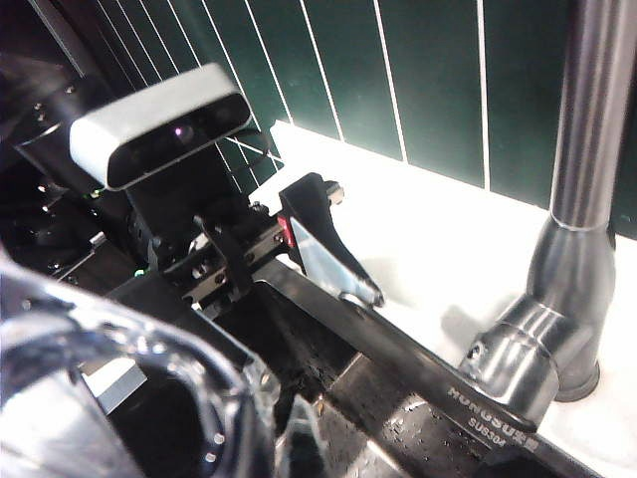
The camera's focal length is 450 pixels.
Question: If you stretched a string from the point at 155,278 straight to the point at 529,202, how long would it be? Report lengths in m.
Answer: 0.250 metres

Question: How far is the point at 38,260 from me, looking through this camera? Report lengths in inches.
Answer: Looks like 11.1 inches.

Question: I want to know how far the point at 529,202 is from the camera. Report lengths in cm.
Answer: About 31.9 centimetres from the camera.

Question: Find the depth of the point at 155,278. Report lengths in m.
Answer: The camera is 0.212 metres from the point at 155,278.

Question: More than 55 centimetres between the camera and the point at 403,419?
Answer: No

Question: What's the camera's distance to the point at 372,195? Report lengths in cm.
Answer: Approximately 44.9 centimetres.

